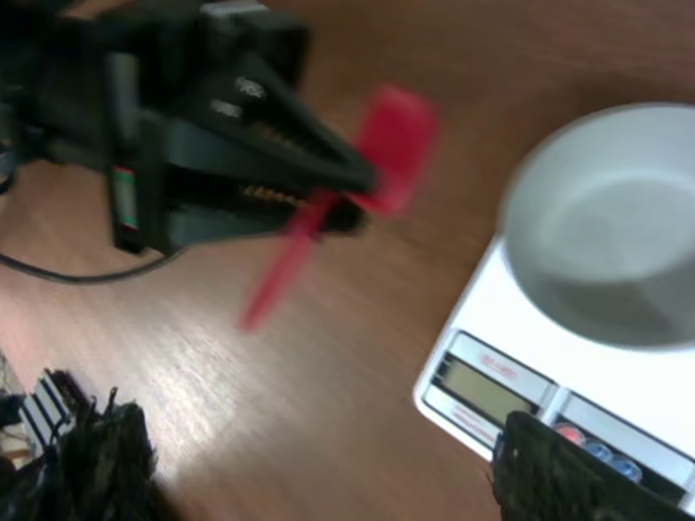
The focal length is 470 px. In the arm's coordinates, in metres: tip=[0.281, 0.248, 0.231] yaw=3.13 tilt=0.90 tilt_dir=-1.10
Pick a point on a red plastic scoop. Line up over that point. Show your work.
Red plastic scoop: pixel (397, 135)
Where the gripper would land: (524, 428)
Offset right in the image ≈ -0.009 m
Offset up in the image ≈ 0.116 m
Image right, in the arm's axes = (cos(yaw), sin(yaw)) = (cos(3.13), sin(3.13)) = (-1.000, 0.012)
Image up, in the arm's axes = (-sin(yaw), cos(yaw)) = (-0.012, -1.000)
Move = offset right * image right + offset up * image up = -0.009 * (-1.000, 0.012) + 0.116 * (-0.012, -1.000) = (0.008, -0.116) m
Goal = tip + move = (0.281, 0.248) + (0.008, -0.116) = (0.289, 0.132) m
Distance to move = sqrt(0.008^2 + (-0.116)^2) = 0.116 m
Lined up already (within 0.02 m)? 0.116 >= 0.02, so no
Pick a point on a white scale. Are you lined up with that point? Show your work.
White scale: pixel (660, 410)
Where the gripper would land: (524, 428)
Offset right in the image ≈ 0.072 m
Offset up in the image ≈ 0.009 m
Image right, in the arm's axes = (cos(yaw), sin(yaw)) = (cos(3.13), sin(3.13)) = (-1.000, 0.012)
Image up, in the arm's axes = (-sin(yaw), cos(yaw)) = (-0.012, -1.000)
Move = offset right * image right + offset up * image up = 0.072 * (-1.000, 0.012) + 0.009 * (-0.012, -1.000) = (-0.072, -0.008) m
Goal = tip + move = (0.281, 0.248) + (-0.072, -0.008) = (0.209, 0.240) m
Distance to move = sqrt((-0.072)^2 + (-0.008)^2) = 0.072 m
Lined up (within 0.02 m)? 0.072 >= 0.02, so no
